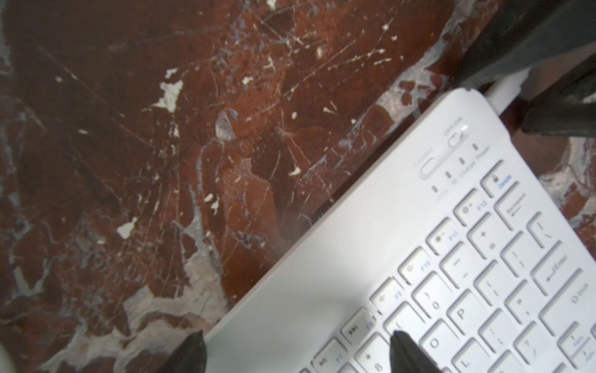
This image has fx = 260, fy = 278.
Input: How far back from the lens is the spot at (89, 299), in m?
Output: 0.097 meters.
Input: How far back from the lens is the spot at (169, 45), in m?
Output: 0.100 meters.
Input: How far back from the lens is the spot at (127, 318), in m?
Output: 0.099 meters.
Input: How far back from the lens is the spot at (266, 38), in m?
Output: 0.105 meters.
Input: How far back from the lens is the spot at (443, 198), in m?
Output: 0.109 meters.
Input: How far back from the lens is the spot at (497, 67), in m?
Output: 0.089 meters.
